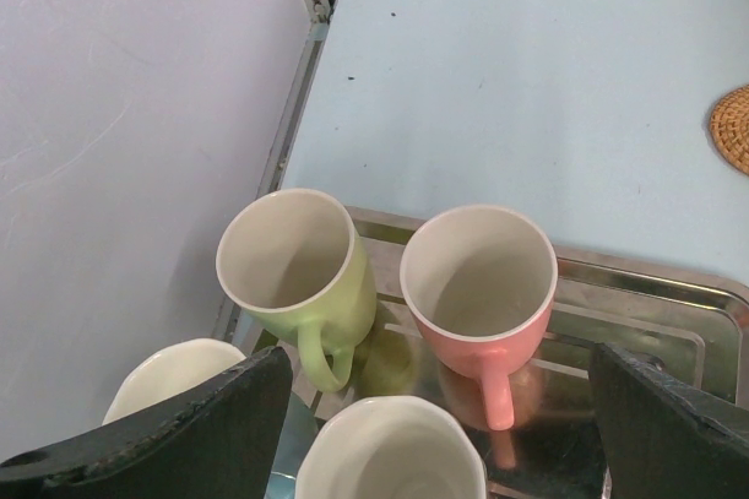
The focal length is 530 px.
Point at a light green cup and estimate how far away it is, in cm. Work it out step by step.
Position in the image: (292, 265)
Opposite edges: (244, 208), (365, 333)
Apparent span = √((365 − 244)² + (333 − 208)²) = 174 px
Actual span ≈ 10.7 cm
Distance from the camera = focal length × actual span ÷ apparent span = 530 × 10.7 ÷ 174 = 32.6 cm
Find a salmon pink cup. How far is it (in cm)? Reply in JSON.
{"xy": [479, 262], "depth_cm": 33.8}
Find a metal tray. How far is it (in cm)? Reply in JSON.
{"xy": [685, 318], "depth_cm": 35.5}
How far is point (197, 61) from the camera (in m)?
0.420
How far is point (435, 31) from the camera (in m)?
0.521
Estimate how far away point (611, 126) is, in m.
0.439
